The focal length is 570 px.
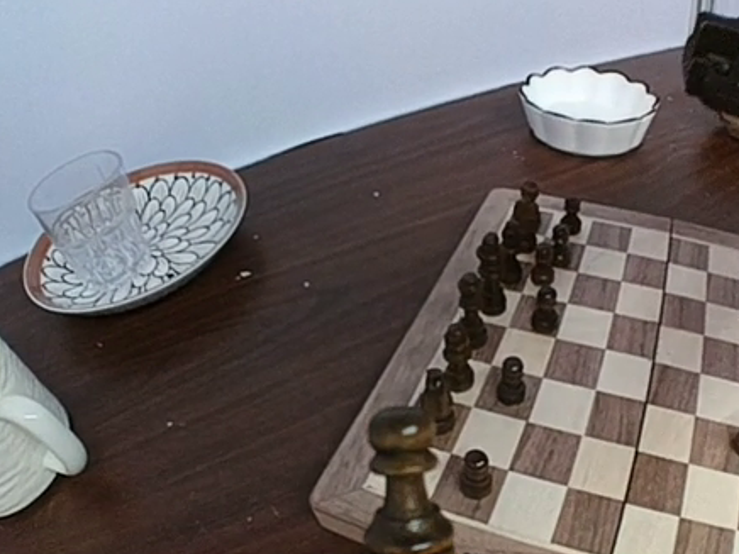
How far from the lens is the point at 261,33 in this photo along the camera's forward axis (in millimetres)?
538

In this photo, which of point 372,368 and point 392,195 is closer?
point 372,368

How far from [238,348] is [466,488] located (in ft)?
0.643

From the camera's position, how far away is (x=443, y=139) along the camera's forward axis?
566 millimetres

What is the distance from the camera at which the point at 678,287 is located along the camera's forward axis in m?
0.331

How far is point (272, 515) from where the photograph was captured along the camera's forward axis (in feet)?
0.929

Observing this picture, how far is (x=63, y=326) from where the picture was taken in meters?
0.426

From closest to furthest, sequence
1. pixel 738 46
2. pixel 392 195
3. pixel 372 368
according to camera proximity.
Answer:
pixel 738 46, pixel 372 368, pixel 392 195

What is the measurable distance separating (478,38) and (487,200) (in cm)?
31.2

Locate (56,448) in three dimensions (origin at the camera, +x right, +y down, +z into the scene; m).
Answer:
(-0.175, 0.093, 0.276)

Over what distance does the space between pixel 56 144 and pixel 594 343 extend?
0.515 meters

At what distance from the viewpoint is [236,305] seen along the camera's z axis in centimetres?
41.6

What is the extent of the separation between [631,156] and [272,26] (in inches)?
14.92

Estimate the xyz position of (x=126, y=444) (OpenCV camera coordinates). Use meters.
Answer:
(-0.155, 0.105, 0.330)

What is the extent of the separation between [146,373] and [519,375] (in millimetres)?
252

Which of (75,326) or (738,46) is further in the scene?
(75,326)

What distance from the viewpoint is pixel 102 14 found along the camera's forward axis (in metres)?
0.461

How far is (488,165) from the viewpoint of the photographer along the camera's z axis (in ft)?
1.696

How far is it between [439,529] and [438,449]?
0.197 metres

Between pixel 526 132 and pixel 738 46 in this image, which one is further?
pixel 526 132

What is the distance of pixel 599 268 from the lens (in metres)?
0.355

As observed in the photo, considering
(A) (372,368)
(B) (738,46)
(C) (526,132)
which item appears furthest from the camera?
(C) (526,132)

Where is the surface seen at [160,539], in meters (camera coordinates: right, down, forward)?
(-0.117, 0.143, 0.278)
